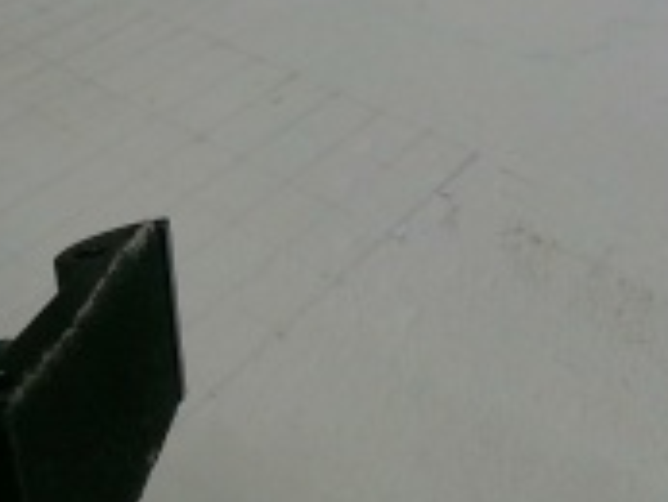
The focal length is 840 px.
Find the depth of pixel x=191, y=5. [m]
0.348 m
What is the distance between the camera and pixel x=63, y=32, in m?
0.335 m
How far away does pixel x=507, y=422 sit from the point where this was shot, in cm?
19.2 cm
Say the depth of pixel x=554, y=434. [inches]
7.4 in
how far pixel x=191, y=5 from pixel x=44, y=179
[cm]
11.8 cm
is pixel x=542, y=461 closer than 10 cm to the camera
no
